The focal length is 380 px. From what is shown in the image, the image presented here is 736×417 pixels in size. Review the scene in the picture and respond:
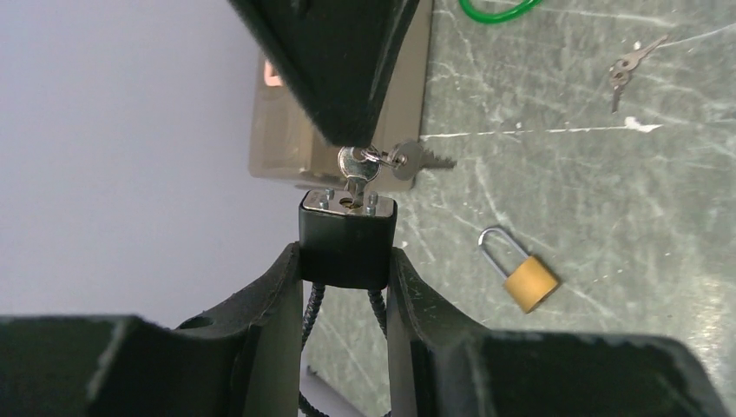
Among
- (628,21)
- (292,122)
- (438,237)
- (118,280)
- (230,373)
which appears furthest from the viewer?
(118,280)

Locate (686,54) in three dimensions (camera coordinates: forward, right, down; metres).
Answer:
(0.354, 0.305, -0.149)

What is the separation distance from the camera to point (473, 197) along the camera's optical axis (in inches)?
20.95

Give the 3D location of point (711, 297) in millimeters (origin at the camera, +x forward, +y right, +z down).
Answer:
(332, 308, 77)

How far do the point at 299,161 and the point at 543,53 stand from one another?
1.123ft

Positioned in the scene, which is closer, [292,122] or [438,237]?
[292,122]

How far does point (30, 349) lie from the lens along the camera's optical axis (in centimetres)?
3.2

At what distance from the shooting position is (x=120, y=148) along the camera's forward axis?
1.958ft

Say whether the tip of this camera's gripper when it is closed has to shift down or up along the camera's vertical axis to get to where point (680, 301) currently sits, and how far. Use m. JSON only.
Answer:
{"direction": "down", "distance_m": 0.067}

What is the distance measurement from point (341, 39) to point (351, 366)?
28.84 inches

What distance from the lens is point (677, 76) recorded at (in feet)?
1.176

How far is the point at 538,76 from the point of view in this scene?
46.6cm

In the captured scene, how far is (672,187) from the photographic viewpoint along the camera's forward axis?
0.357 metres

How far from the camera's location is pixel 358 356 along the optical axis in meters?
0.712

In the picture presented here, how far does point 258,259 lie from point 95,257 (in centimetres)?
27.7

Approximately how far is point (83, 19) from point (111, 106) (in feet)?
0.407

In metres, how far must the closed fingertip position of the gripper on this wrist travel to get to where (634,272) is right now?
0.362

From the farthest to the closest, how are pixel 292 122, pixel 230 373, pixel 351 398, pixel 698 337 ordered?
pixel 351 398 → pixel 292 122 → pixel 698 337 → pixel 230 373

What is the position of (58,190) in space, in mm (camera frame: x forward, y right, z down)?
(554, -461, -30)

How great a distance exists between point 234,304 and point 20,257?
65.4cm

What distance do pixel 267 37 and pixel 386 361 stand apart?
0.651 metres

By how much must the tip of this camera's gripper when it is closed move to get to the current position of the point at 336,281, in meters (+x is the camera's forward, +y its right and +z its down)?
(-0.013, -0.005, 0.008)

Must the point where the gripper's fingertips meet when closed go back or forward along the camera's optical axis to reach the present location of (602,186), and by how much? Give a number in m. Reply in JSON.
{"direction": "forward", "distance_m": 0.254}

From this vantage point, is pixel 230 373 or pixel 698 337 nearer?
pixel 230 373

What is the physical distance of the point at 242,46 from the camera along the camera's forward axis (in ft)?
2.284

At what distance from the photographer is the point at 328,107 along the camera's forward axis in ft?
0.289

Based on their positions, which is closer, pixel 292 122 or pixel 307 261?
pixel 307 261
